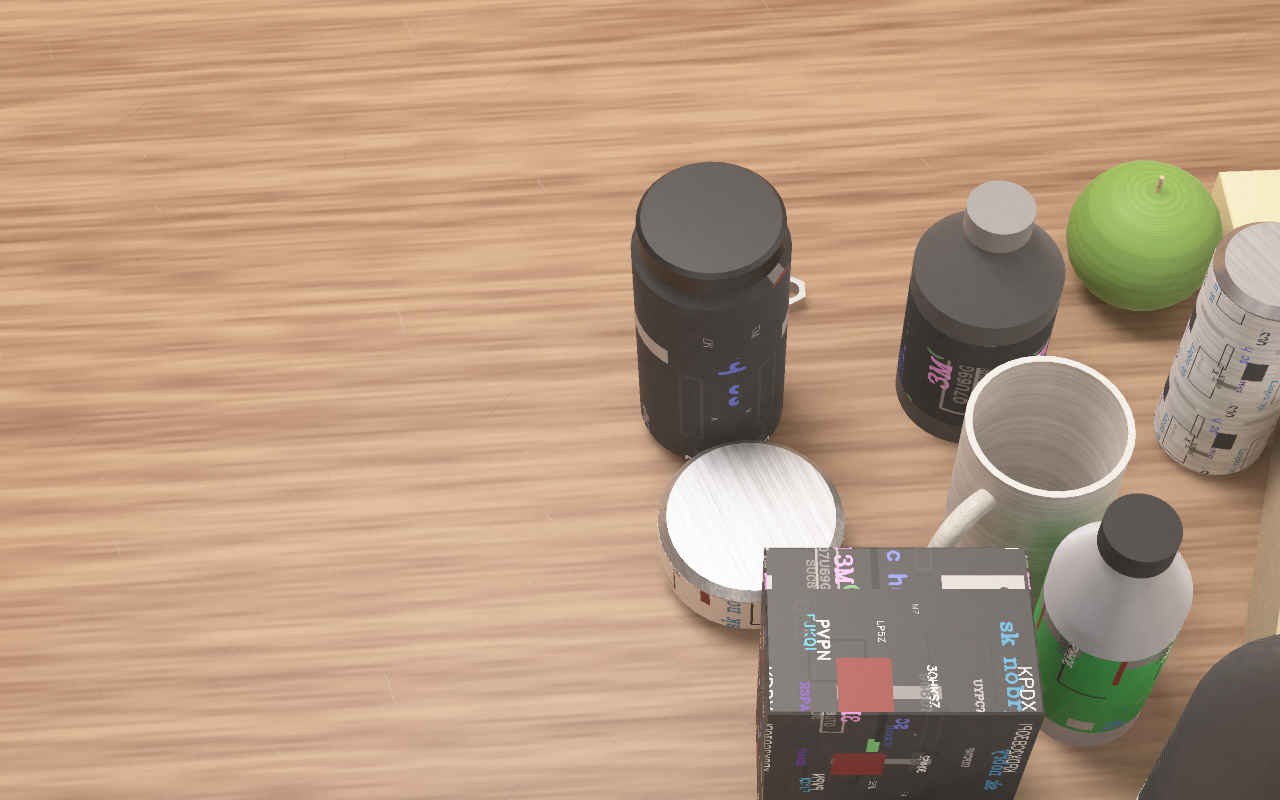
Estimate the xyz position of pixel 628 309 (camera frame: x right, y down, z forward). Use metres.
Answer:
(-0.006, -0.046, 0.932)

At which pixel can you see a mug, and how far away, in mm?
[1036, 447], 836 mm

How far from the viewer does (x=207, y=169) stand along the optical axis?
3.261 ft

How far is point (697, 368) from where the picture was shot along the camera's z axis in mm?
807

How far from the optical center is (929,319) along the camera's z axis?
81.8 centimetres

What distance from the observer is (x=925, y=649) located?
647mm

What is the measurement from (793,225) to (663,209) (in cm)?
19.7

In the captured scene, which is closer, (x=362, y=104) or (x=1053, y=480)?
(x=1053, y=480)

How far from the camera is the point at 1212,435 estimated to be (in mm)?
835

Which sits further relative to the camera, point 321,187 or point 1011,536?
point 321,187

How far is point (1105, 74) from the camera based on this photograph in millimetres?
1009

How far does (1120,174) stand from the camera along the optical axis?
2.910 ft

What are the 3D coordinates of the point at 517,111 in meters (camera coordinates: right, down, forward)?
(-0.068, -0.161, 1.009)

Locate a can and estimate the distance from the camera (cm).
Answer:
[1227,360], 79.0 cm

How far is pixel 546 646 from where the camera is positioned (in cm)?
82.9

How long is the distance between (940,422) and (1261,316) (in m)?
0.168

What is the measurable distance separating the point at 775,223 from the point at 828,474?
156 millimetres

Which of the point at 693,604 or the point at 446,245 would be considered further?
the point at 446,245

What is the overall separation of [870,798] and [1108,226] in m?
0.325
